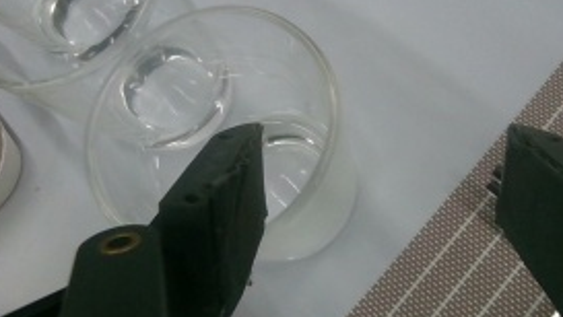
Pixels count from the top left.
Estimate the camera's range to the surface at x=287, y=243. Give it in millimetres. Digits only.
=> 197
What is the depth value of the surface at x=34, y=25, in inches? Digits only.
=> 9.5
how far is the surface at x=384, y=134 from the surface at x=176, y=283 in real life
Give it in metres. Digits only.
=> 0.142
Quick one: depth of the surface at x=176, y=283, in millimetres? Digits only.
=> 75
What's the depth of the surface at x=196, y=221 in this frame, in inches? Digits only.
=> 2.8
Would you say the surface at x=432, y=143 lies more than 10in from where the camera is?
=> nope
